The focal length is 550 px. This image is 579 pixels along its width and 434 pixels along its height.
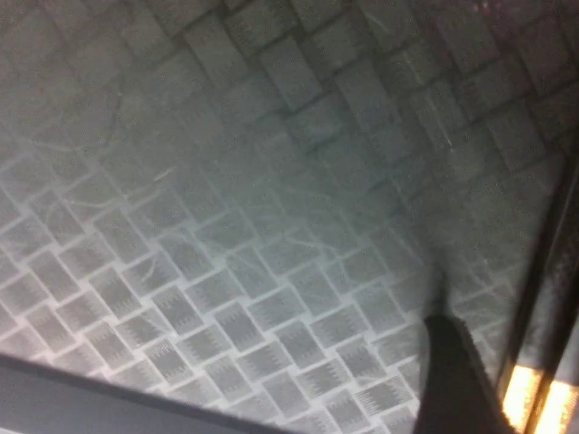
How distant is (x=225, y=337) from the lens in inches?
5.14

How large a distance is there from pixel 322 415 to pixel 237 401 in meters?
0.02

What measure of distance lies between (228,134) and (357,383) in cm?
6.5

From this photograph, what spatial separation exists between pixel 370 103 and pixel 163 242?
5.5 centimetres

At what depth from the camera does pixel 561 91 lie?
0.10 metres

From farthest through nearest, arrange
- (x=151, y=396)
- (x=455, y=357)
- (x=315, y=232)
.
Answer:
1. (x=151, y=396)
2. (x=315, y=232)
3. (x=455, y=357)

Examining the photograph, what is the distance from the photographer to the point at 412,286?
11.7cm

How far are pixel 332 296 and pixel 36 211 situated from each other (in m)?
0.07

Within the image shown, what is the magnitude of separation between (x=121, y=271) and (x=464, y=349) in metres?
0.08

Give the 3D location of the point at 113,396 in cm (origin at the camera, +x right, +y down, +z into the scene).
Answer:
(-4.5, 4.7, 14.4)

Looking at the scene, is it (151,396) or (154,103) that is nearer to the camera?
(154,103)

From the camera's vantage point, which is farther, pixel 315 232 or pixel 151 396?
pixel 151 396

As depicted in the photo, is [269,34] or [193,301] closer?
[269,34]

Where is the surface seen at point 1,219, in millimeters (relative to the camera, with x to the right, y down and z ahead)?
(-66, 1, 129)

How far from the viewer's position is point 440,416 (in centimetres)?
8.1

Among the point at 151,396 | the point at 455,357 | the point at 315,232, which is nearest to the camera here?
the point at 455,357

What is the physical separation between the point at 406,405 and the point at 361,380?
0.01m

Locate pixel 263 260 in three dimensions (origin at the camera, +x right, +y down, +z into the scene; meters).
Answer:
(-0.006, 0.010, 0.121)

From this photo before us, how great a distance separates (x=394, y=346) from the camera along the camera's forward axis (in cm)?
12.3

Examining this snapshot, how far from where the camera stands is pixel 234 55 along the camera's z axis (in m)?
0.11

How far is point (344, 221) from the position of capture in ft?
0.37

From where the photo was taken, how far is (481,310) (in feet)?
0.38

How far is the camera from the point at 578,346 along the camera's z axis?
112 mm
